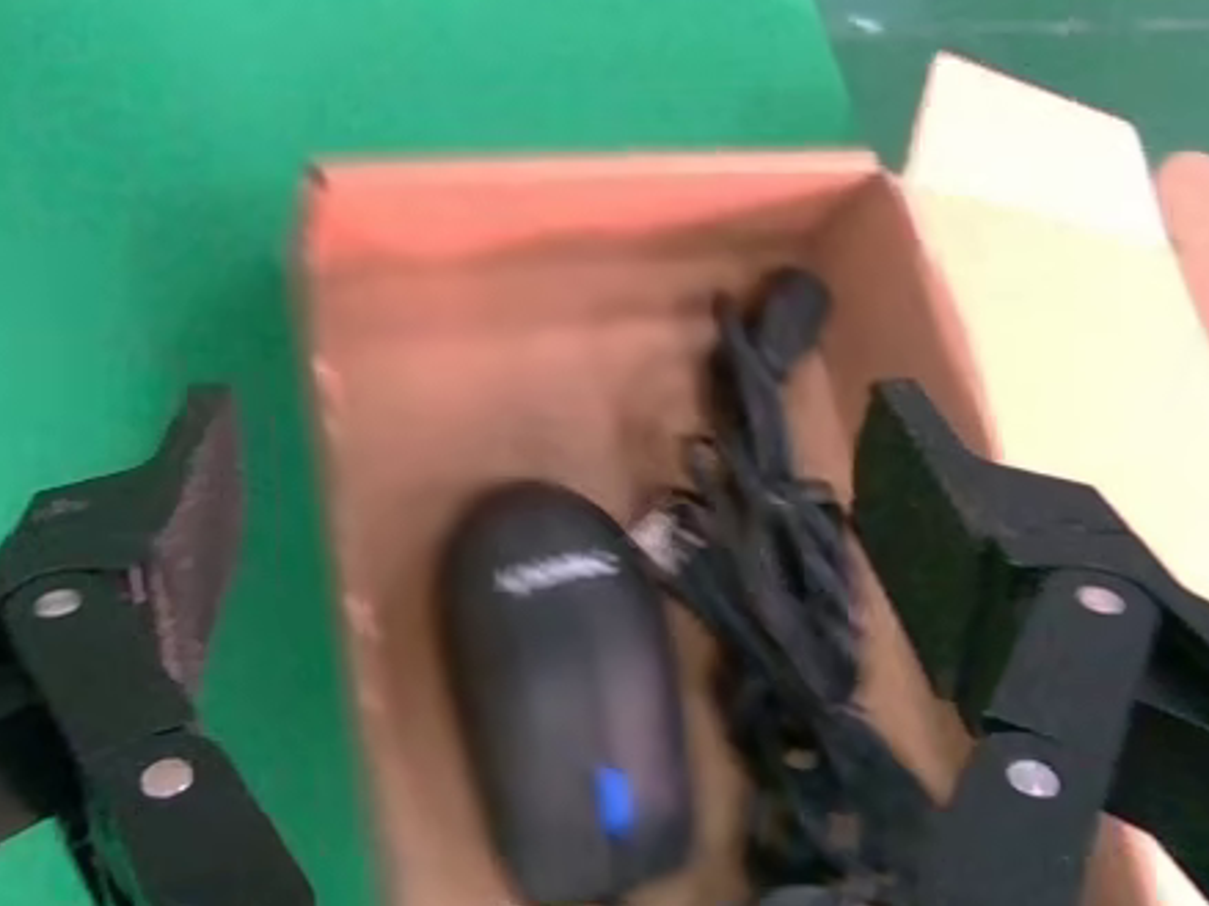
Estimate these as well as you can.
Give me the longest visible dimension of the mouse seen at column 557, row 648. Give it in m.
0.103 m

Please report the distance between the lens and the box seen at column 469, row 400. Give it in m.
0.336 m

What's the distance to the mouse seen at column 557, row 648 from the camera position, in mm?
288 mm

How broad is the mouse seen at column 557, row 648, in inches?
2.2 in

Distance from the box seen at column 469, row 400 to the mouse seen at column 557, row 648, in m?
0.079 m

